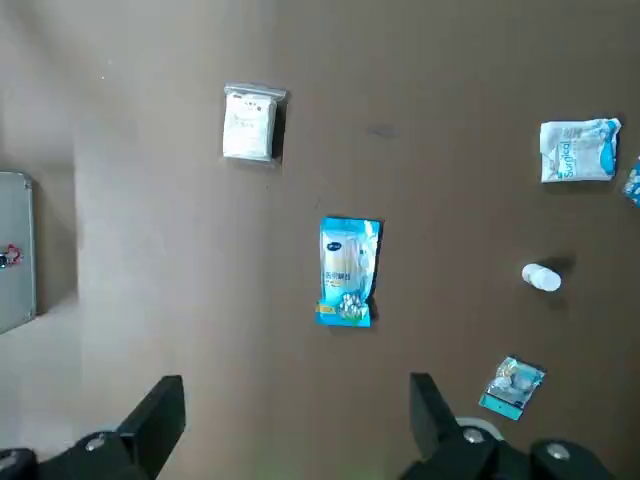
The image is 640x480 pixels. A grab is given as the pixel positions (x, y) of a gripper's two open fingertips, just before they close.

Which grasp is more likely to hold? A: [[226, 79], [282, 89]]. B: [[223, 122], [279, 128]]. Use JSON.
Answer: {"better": "B", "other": "misses"}

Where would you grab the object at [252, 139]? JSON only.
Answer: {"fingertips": [[222, 122], [280, 127]]}

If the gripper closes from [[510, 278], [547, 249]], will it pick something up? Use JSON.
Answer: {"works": false, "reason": "misses"}

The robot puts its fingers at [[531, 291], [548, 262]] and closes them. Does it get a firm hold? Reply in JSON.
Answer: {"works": true}

